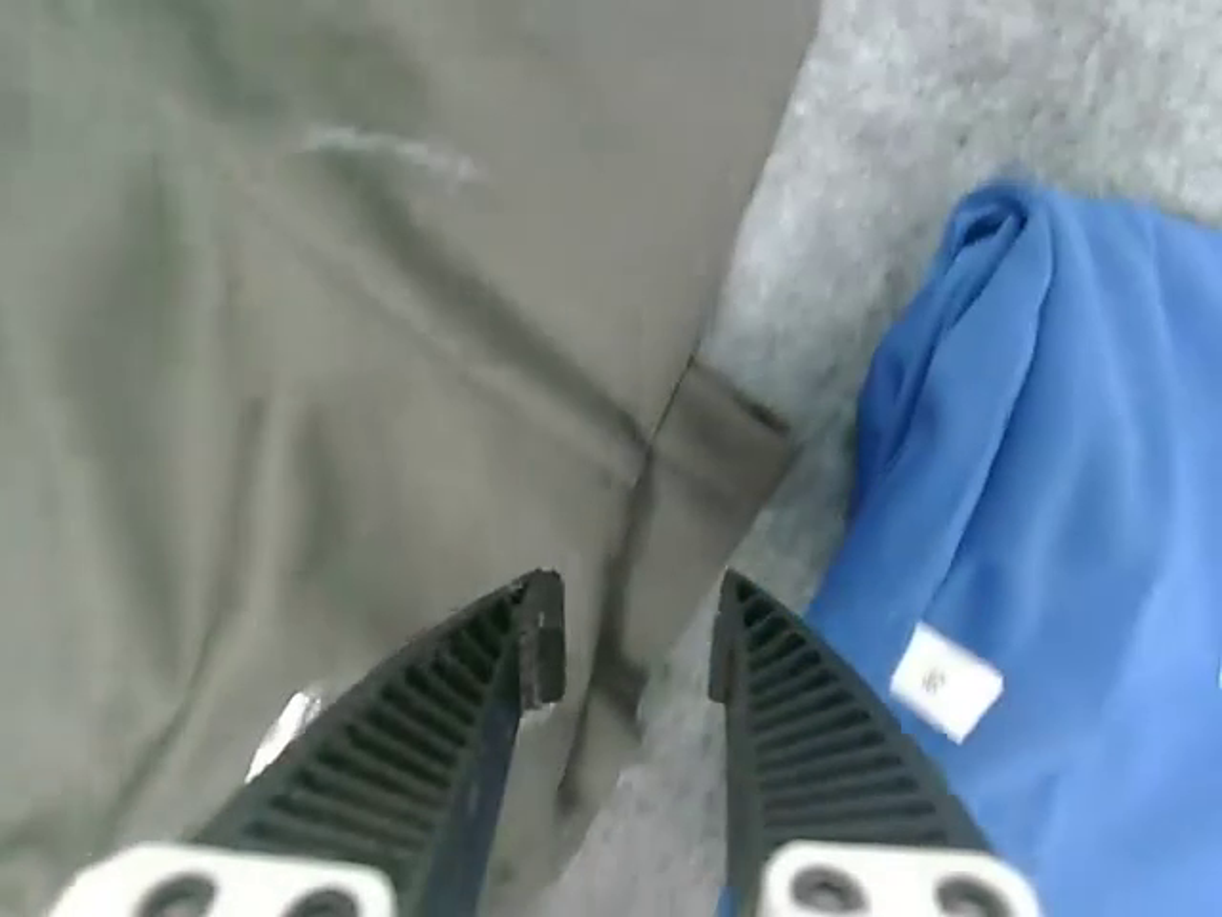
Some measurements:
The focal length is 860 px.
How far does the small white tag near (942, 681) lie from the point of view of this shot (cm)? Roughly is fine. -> 16 cm
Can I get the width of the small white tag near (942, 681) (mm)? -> 19 mm
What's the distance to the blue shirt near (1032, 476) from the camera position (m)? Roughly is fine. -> 0.15 m
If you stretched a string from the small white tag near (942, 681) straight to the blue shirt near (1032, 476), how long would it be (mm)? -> 41 mm
